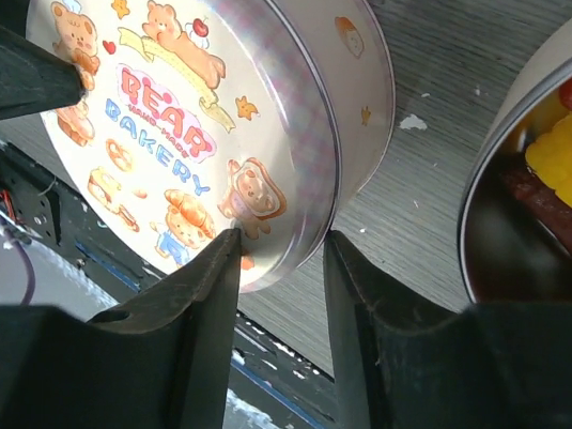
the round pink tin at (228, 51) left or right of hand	Left
